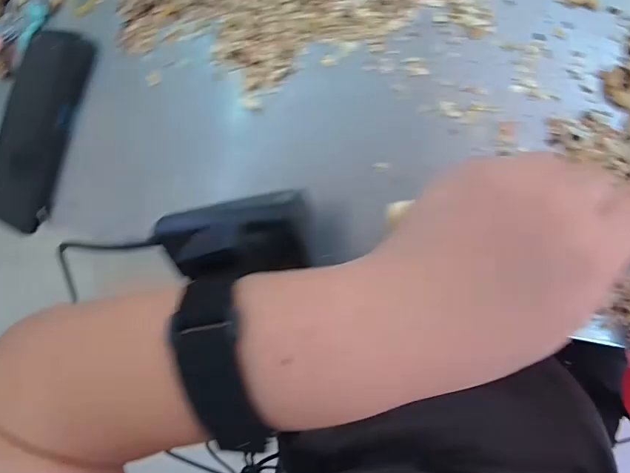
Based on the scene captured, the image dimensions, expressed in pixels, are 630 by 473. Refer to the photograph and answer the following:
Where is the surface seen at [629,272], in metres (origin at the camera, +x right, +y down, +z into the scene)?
(0.191, 0.021, 0.230)

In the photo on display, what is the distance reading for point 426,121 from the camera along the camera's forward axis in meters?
0.257

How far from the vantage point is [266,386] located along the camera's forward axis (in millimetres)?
147

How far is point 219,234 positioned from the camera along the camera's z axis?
0.604 ft

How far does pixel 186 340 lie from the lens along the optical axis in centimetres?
15.1

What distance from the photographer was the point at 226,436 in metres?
0.152

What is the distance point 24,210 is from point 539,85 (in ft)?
1.277

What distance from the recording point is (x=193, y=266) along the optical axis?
0.185 meters

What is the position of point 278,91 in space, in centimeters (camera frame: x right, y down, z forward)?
(-2.3, -9.0, 27.4)

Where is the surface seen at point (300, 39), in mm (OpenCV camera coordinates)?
(-11, -123, 268)

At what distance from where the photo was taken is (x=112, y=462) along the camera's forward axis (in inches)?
6.04

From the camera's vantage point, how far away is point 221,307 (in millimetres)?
156

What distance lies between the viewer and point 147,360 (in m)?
0.150
